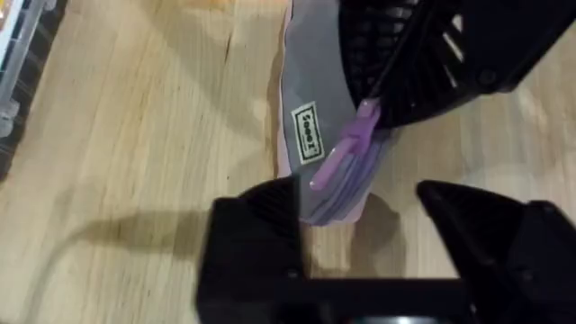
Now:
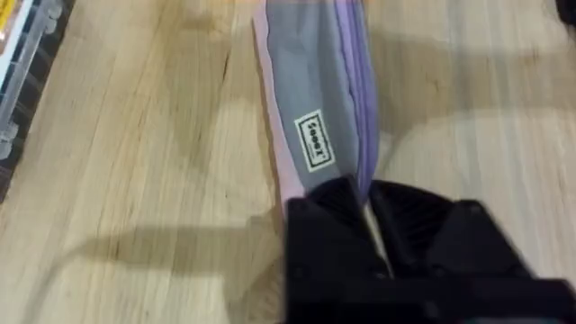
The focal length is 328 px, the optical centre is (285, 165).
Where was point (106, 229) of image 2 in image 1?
[108, 208]
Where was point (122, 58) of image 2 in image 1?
[123, 36]
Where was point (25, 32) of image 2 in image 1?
[24, 9]
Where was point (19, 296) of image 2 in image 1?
[23, 272]
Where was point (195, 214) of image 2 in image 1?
[197, 195]
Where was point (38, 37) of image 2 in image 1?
[37, 13]
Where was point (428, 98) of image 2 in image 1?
hidden
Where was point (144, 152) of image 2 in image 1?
[145, 132]
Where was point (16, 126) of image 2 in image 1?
[17, 104]
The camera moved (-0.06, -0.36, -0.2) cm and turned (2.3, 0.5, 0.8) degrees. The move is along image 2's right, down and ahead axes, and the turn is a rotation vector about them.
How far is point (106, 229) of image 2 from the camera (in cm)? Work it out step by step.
Match in image 1: (108, 208)
Lens distortion: small
Corrected for the turn = (108, 208) rotated by (-2.3, -0.5, -0.8) degrees = (104, 224)
Parallax in y = 224 − 229 = -5 px, too small to triangulate
Depth ≈ 24.1 cm
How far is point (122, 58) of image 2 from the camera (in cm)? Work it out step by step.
Match in image 1: (123, 36)
Lens distortion: small
Corrected for the turn = (123, 36) rotated by (-2.3, -0.5, -0.8) degrees = (120, 53)
Parallax in y = 53 − 58 = -5 px, too small to triangulate
Depth ≈ 28.2 cm
